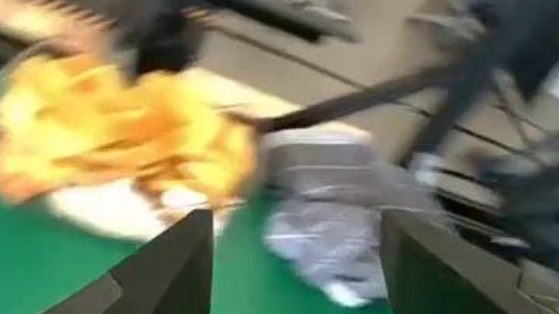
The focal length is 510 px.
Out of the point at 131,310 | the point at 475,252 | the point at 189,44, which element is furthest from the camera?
the point at 189,44

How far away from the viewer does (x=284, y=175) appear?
0.600 meters

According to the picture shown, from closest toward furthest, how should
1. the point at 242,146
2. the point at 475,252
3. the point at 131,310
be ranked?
the point at 131,310
the point at 475,252
the point at 242,146

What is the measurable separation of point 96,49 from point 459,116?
0.514 m

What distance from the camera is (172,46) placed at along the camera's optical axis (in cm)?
59.6

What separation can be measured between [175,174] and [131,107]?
0.274 ft

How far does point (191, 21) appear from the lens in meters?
0.597

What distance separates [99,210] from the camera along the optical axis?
1.563 feet

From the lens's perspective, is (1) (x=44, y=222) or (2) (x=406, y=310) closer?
(2) (x=406, y=310)

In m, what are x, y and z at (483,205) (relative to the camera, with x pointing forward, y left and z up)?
(0.816, -0.320, -0.076)

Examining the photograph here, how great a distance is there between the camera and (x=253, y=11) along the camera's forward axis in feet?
3.230

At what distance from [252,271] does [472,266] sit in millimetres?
483

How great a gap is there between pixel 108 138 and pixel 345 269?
27.1 cm

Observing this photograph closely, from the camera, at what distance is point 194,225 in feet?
0.313

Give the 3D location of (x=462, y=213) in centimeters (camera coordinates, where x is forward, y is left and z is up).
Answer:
(78.0, -27.5, -8.4)

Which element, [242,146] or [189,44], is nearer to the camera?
[242,146]

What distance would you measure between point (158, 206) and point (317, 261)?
0.182 metres

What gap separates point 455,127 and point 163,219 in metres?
0.384

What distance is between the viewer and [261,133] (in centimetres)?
62.8

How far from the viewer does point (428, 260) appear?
83 millimetres

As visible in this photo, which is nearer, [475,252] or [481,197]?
[475,252]

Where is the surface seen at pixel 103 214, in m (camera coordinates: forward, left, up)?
(0.479, 0.169, -0.055)

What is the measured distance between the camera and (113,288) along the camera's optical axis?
6.9 cm
